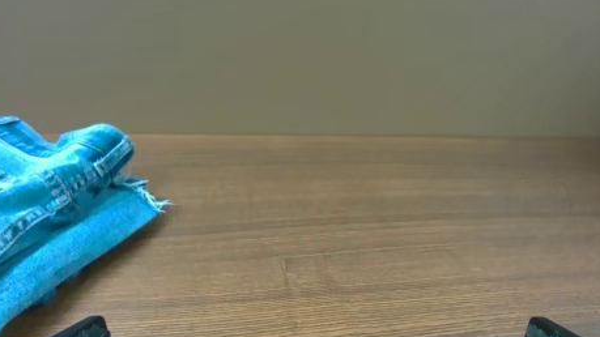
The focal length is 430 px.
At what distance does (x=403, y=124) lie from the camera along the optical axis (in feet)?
2.145

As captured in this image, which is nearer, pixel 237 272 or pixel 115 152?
pixel 237 272

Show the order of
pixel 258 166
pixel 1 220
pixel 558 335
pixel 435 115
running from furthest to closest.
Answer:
pixel 435 115
pixel 258 166
pixel 1 220
pixel 558 335

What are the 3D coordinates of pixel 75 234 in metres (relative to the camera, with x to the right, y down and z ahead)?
(-0.178, 0.053, 0.341)

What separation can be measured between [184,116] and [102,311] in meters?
0.335

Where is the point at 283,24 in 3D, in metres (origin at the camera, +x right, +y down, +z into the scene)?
(-0.021, -0.186, 0.556)

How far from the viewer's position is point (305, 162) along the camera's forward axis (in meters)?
0.559

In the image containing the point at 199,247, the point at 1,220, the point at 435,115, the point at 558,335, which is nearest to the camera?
the point at 558,335

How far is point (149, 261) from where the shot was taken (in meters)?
0.368

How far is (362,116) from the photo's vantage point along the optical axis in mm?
638

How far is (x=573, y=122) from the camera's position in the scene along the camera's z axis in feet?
2.284

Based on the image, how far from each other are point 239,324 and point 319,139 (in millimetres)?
359

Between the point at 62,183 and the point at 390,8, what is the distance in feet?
1.444

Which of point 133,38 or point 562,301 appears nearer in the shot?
point 562,301

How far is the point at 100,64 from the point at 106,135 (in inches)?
7.74

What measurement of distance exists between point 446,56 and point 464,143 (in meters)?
0.140

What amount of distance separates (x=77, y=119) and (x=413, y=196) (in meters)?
0.452

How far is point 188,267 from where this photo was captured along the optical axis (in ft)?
1.201

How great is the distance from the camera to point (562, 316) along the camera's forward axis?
0.339 m

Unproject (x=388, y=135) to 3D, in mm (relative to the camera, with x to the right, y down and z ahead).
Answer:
(140, -52, 660)

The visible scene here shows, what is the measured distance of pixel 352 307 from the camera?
1.099 ft

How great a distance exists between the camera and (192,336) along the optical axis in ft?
0.989

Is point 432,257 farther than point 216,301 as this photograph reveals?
Yes
